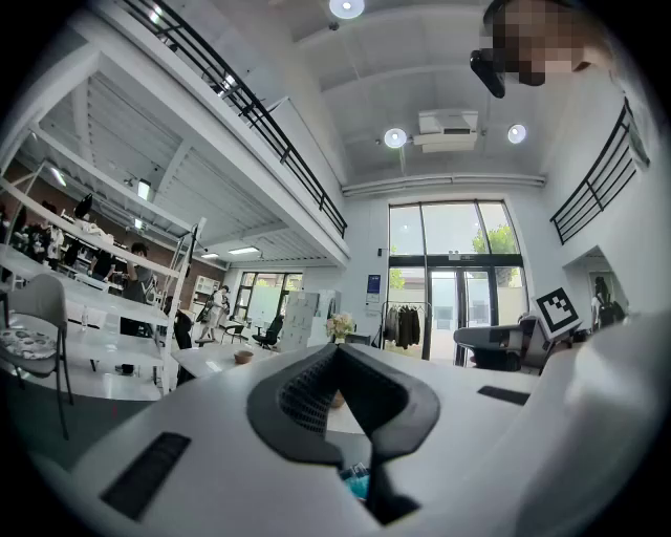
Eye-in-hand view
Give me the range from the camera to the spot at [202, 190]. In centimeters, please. 210.1 cm.
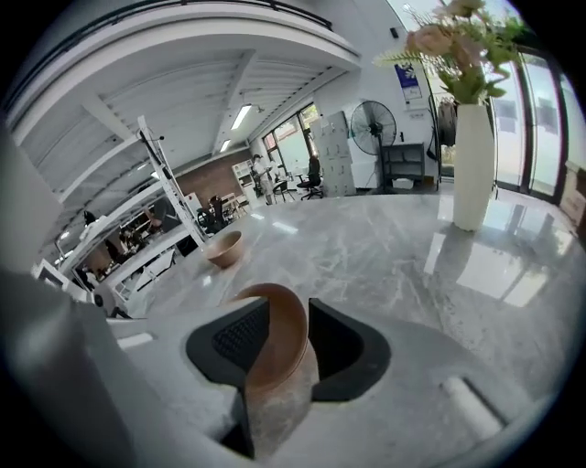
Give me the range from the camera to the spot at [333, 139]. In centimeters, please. 255.2 cm.
